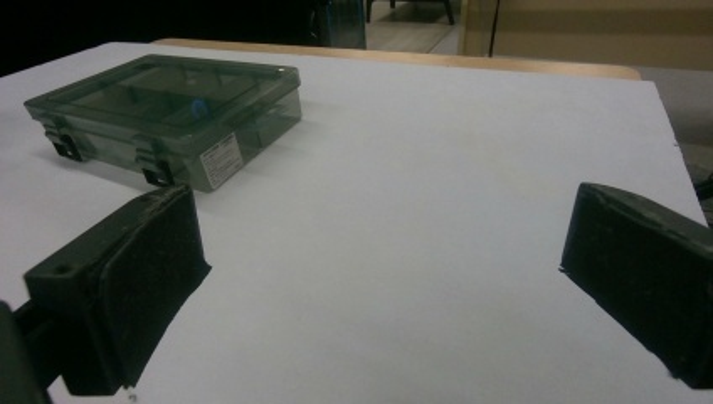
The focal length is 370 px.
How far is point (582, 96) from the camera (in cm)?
34.0
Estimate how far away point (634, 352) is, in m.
0.151
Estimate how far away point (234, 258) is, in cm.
21.5
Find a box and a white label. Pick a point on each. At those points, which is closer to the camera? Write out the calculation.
Box: pixel (167, 108), depth ~ 30.0 cm
White label: pixel (221, 159), depth ~ 26.8 cm
Comparison: 26.8 < 30.0
Closer: white label
